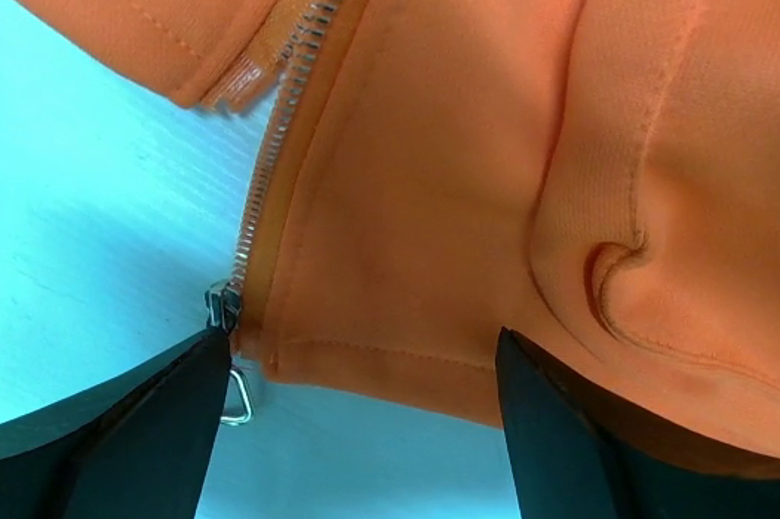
Is the gripper pointing at the metal zipper teeth at (x=304, y=45) tightly enough, meaning within 3 cm? Reply YES or NO. NO
The metal zipper teeth at (x=304, y=45) — how far ahead of the fingertips along the approach axis (centimeters)? 3.4 cm
